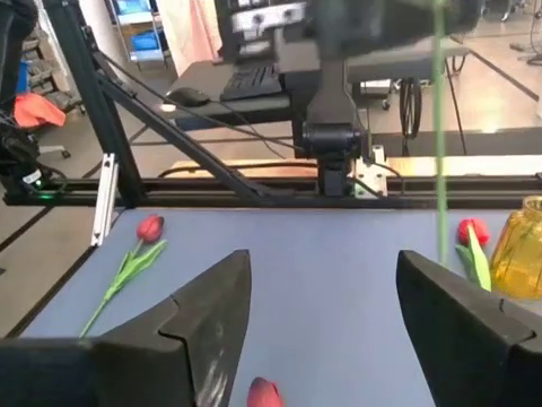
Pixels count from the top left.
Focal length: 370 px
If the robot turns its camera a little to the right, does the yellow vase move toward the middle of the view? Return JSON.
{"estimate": "yes"}

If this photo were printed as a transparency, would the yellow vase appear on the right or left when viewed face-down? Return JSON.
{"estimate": "left"}

